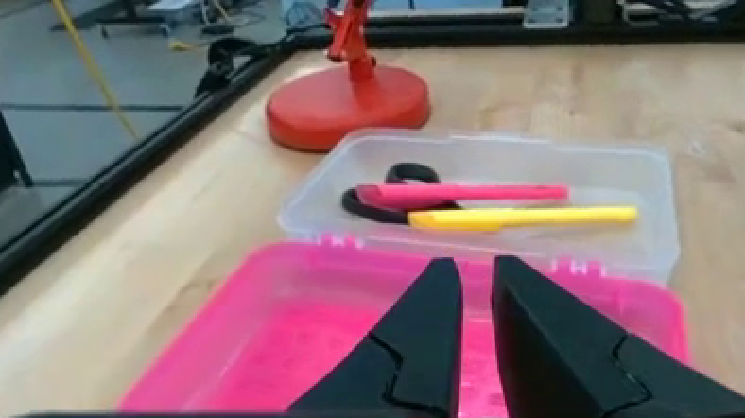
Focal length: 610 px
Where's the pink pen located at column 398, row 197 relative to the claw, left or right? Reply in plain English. To line up with the pink pen located at column 398, row 197, the gripper must shift left.
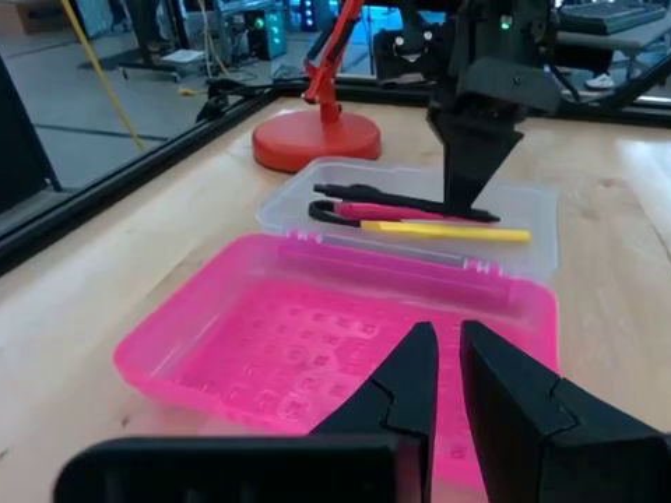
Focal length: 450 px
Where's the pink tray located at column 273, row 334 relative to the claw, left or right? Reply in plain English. To line up with the pink tray located at column 273, row 334, the gripper must shift left.
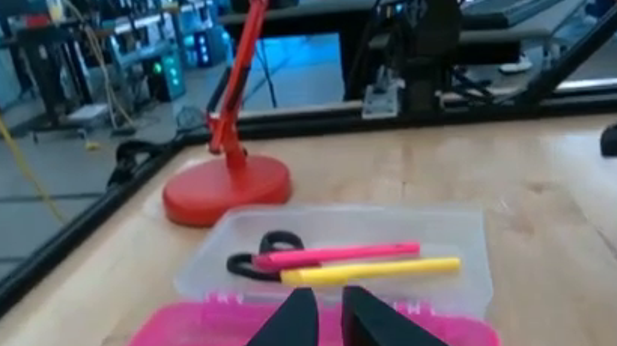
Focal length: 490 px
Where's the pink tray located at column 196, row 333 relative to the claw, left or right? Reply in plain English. To line up with the pink tray located at column 196, row 333, the gripper must shift left.
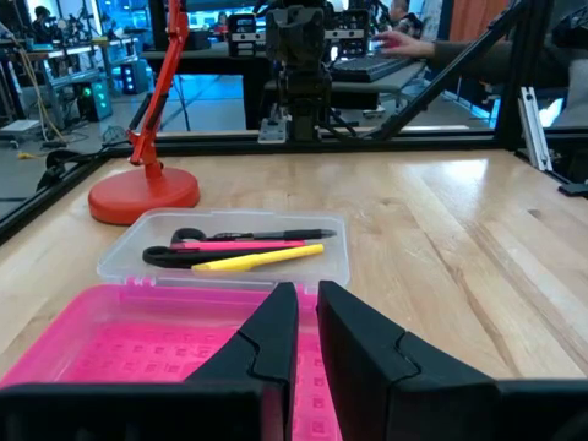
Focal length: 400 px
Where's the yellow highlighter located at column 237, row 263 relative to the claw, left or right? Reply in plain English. To line up with the yellow highlighter located at column 237, row 263, the gripper must shift left.
